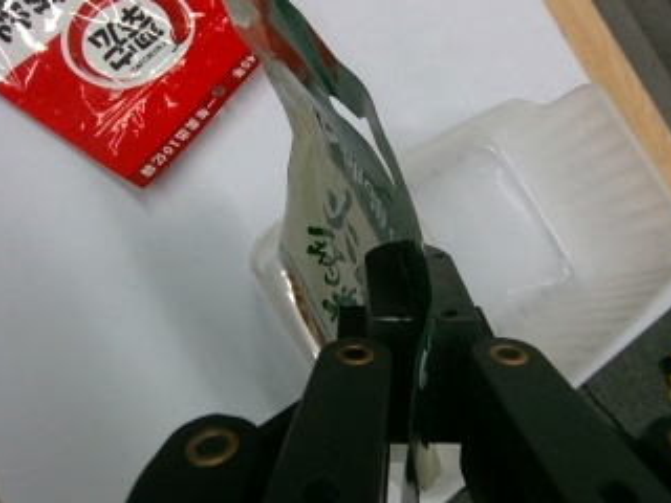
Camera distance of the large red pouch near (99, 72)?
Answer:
About 0.278 metres.
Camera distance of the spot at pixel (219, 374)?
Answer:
About 0.260 metres.
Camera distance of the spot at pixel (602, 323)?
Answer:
About 0.266 metres.
